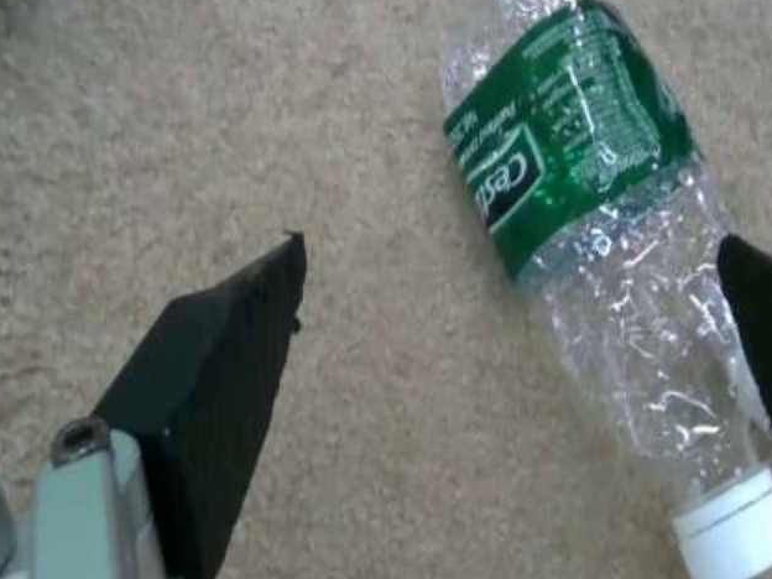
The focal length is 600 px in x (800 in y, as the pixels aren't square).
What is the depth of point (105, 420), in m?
0.081
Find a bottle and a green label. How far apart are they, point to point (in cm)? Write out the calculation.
Bottle: at (605, 215), depth ≈ 19.4 cm
Green label: at (572, 120), depth ≈ 20.0 cm
Difference across the image ≈ 2.6 cm
Depth difference = 20.0 − 19.4 = 0.6 cm
Straight-line distance = √(difference across the image² + depth difference²) = √(2.6² + 0.6²) = 2.7 cm
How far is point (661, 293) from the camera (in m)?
0.194
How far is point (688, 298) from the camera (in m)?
0.196
